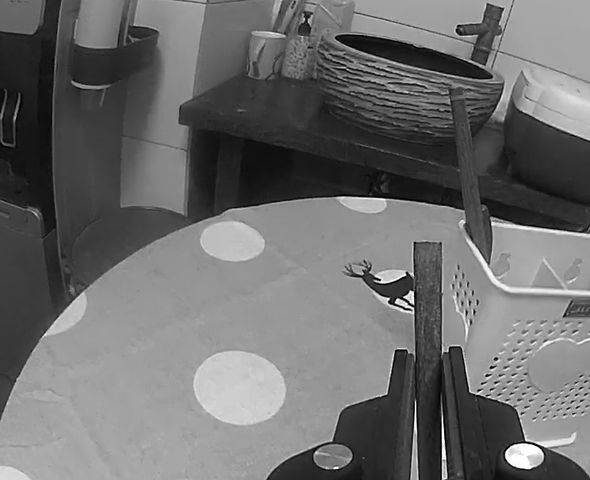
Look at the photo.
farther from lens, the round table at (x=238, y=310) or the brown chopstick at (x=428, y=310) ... round table
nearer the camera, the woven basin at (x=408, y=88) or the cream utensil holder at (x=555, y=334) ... cream utensil holder
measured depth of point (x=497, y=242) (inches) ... 11.2
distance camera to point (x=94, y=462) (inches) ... 10.8
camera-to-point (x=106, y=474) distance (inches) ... 10.6
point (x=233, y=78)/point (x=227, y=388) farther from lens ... point (x=233, y=78)
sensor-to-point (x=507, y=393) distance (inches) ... 10.7
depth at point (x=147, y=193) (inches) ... 41.9
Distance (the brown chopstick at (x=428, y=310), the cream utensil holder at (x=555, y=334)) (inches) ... 6.8
